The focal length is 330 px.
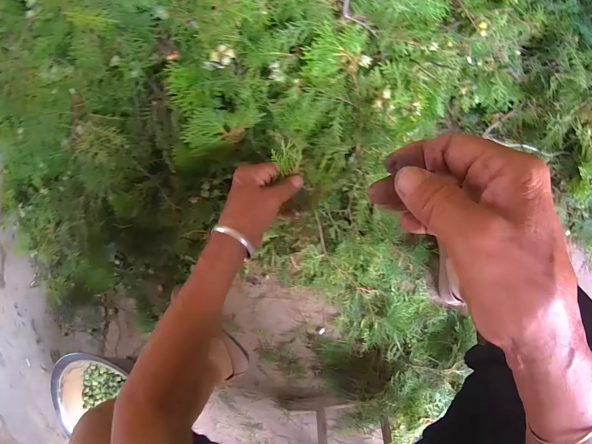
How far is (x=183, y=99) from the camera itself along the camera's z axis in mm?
398

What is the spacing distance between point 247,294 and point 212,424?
1.177ft

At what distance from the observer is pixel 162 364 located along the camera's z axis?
0.813 ft

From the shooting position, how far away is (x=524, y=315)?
10.1cm

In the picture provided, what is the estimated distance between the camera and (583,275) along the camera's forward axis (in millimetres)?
529

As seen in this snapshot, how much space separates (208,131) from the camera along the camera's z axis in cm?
41.3

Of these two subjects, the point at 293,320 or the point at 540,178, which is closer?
the point at 540,178

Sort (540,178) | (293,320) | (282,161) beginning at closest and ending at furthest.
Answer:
(540,178) → (282,161) → (293,320)

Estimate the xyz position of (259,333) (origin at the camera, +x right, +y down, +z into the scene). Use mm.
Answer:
(-81, 238, 666)

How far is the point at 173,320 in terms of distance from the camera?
275mm

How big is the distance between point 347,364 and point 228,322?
27.1 centimetres

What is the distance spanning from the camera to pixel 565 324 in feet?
0.315

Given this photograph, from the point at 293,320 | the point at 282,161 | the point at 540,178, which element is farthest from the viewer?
the point at 293,320

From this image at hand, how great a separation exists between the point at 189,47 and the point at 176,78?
0.154ft

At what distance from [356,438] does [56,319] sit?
90.5 cm

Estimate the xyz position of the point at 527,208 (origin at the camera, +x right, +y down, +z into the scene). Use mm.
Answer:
(94, -7, 108)

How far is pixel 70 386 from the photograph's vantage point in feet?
2.081

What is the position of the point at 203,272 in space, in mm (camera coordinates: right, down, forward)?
(-93, 49, 316)

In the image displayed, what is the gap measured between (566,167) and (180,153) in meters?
0.728

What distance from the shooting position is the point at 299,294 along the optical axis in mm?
645

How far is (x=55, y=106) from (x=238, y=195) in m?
0.373
